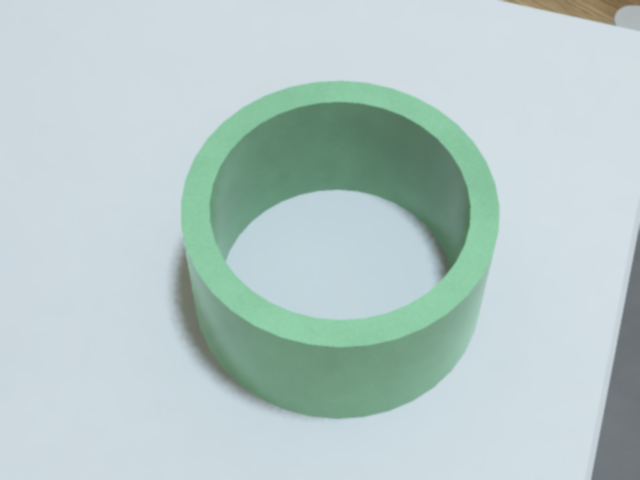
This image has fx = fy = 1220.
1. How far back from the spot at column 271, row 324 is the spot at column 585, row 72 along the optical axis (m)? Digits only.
0.110
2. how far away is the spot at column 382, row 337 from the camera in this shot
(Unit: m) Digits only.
0.331
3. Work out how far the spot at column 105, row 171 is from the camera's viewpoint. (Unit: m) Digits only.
0.418
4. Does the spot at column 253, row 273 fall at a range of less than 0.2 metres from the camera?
No.
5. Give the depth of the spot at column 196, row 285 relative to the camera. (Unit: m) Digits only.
0.354
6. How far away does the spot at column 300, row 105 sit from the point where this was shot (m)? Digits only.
0.373
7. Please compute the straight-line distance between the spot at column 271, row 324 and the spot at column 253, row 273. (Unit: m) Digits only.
0.066
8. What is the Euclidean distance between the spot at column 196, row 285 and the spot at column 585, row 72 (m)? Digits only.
0.176
